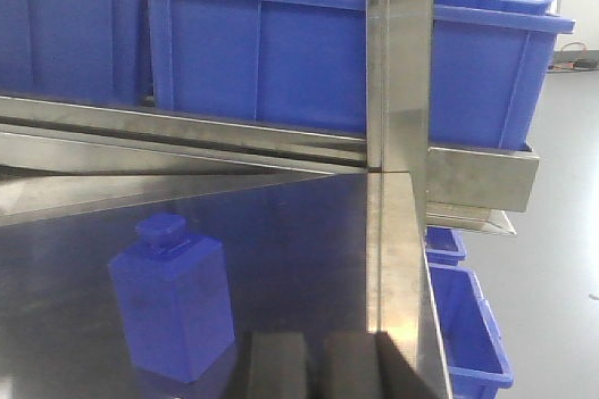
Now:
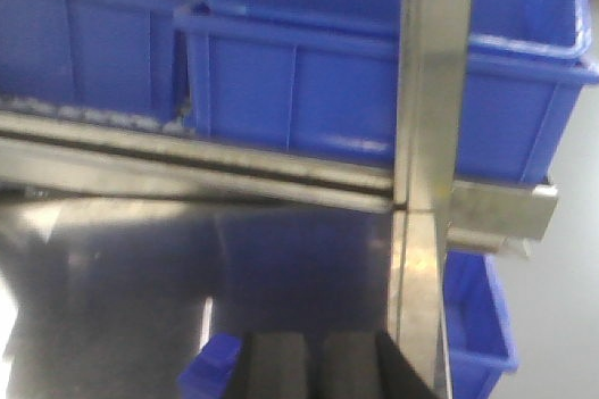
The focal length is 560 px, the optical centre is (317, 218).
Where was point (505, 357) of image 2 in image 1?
[499, 374]
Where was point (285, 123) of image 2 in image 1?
[252, 92]
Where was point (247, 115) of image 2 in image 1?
[212, 85]
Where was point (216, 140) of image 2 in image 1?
[179, 112]
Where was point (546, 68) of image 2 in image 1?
[516, 17]
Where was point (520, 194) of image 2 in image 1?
[500, 156]
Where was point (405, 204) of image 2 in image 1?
[379, 166]
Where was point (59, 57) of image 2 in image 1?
[16, 36]
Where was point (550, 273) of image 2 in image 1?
[539, 310]
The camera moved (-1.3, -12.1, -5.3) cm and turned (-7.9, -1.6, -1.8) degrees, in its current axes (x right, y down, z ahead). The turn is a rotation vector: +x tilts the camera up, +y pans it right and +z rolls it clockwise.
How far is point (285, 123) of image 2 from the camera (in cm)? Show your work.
Same point in image 1: (252, 92)
Lens distortion: small
Corrected for the turn = (252, 92) rotated by (7.9, 1.6, 1.8) degrees = (271, 6)
Disparity in y = 6 − 123 = -117 px
Pixels from centre = 6 − 218 = -212 px
Depth = (focal length × move down − pixels from centre × move ahead) ÷ disparity = (560 × (-12.1) − (-212) × (-5.3)) ÷ (-117) = (-6776 − 1123.6) ÷ (-117) = -7899.6 ÷ (-117) = 67.5 cm
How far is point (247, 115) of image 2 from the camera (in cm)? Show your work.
Same point in image 1: (212, 85)
Lens distortion: small
Corrected for the turn = (212, 85) rotated by (7.9, 1.6, 1.8) degrees = (229, -2)
Disparity in y = -2 − 115 = -117 px
Pixels from centre = -2 − 218 = -220 px
Depth = (focal length × move down − pixels from centre × move ahead) ÷ disparity = (560 × (-12.1) − (-220) × (-5.3)) ÷ (-117) = (-6776 − 1166) ÷ (-117) = -7942 ÷ (-117) = 67.9 cm
